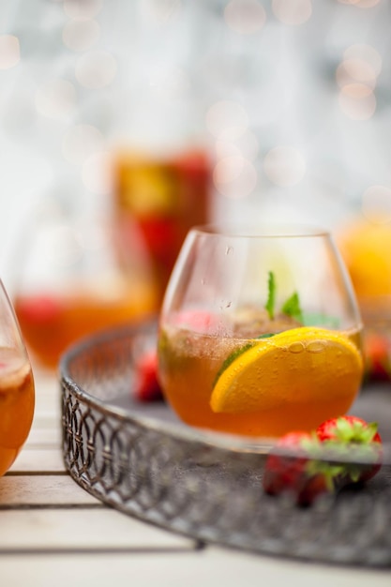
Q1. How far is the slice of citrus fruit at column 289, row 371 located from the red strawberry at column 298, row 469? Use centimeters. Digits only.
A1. 7.4

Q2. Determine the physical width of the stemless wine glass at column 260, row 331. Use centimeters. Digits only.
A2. 10.0

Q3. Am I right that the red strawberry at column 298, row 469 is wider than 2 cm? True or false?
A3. True

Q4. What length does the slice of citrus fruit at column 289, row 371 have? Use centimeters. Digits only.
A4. 7.3

